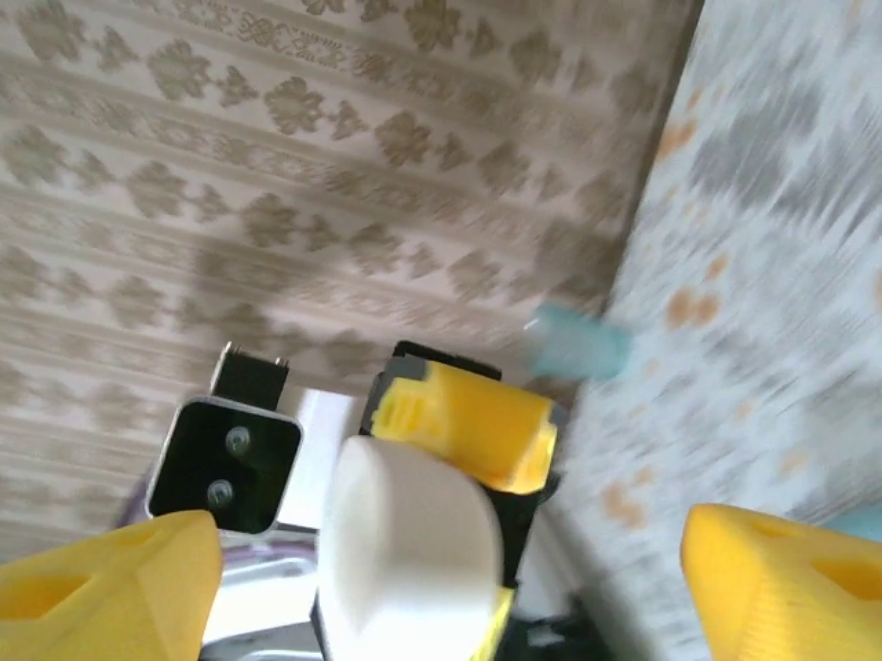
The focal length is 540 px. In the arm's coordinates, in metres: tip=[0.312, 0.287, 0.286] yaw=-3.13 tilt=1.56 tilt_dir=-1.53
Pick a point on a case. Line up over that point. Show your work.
Case: at (407, 552)
Where the gripper would land: (451, 534)
Gap right in the picture ≈ -0.001 m
Gap up in the picture ≈ -0.005 m
Picture right, in the arm's axes = (cos(yaw), sin(yaw)) = (cos(-3.13), sin(-3.13)) = (-1.000, -0.012)
Picture up, in the arm's axes = (-sin(yaw), cos(yaw)) = (0.012, -1.000)
Move = gap right · picture right + gap up · picture up = -0.001 · (-1.000, -0.012) + (-0.005) · (0.012, -1.000) = (0.001, 0.005) m
Goal = tip + move = (0.312, 0.287) + (0.001, 0.005) = (0.313, 0.292) m
Distance to move = √(0.001² + 0.005²) = 0.005 m
Lined up before moving (within 0.02 m)? 0.005 < 0.02, so yes
